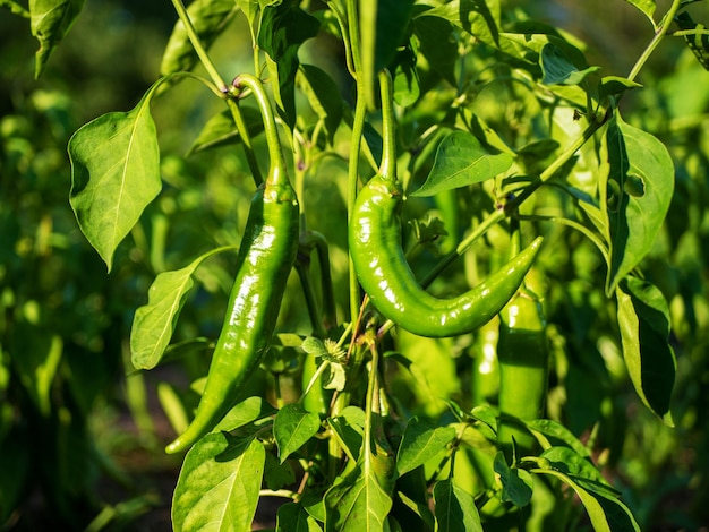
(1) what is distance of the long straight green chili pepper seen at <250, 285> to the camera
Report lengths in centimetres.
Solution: 54.1 centimetres
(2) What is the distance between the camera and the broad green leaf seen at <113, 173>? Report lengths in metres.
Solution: 0.542 metres
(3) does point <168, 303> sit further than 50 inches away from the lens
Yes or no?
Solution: no
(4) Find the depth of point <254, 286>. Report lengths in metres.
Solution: 0.541 metres
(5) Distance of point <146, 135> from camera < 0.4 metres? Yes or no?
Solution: no
